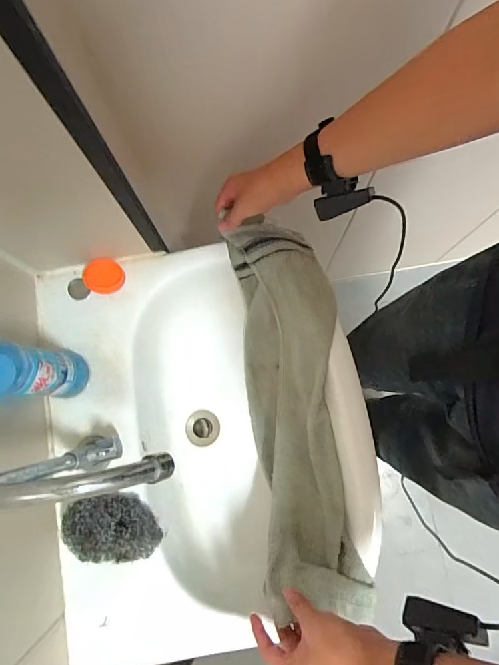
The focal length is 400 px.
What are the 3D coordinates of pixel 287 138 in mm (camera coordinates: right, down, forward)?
(60, -304, 626)

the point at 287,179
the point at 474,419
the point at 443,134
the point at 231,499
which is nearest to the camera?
the point at 443,134

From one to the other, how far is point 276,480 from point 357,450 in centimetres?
13.6

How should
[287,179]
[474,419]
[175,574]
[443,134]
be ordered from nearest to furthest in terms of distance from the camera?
[443,134] → [474,419] → [287,179] → [175,574]

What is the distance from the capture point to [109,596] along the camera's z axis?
0.55 metres

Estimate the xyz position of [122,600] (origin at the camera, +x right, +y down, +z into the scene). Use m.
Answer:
(-0.174, 0.367, 0.546)

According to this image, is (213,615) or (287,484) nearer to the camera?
(213,615)

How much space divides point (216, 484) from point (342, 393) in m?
0.28

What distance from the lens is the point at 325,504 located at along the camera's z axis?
0.57m

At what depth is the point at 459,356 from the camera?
462mm

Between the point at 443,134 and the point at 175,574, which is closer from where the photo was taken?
the point at 443,134

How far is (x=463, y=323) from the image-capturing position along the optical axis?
47.0 centimetres

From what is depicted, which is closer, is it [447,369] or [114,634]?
[447,369]

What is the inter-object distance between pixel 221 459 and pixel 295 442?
0.14 meters

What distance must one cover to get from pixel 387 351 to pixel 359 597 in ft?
1.18

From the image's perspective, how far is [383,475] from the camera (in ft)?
4.29

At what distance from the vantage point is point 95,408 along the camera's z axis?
57.8cm

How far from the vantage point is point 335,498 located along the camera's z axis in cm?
57.4

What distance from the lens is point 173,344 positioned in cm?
66.9

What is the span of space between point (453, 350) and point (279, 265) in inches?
10.23

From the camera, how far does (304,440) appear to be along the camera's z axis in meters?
0.64

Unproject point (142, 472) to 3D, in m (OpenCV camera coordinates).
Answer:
(-0.085, 0.112, 0.317)

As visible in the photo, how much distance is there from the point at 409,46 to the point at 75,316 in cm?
56.7
